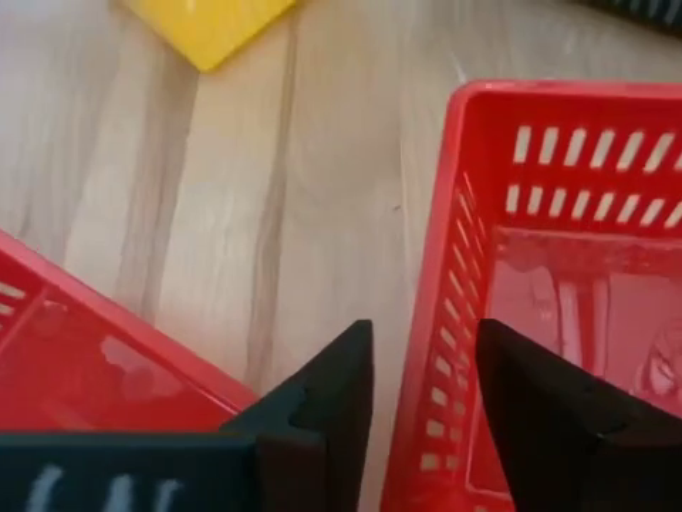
(1) Which vertical line of a 3x3 composition grid lies closer to the yellow basket at pixel <205, 27>: right or left? Answer in JSON.
Solution: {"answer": "left"}
(2) Suppose another picture is butted against this photo's left edge. Is the red basket at pixel <631, 225> nearer that shared border than the opposite edge? Answer in JSON.
Solution: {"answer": "no"}
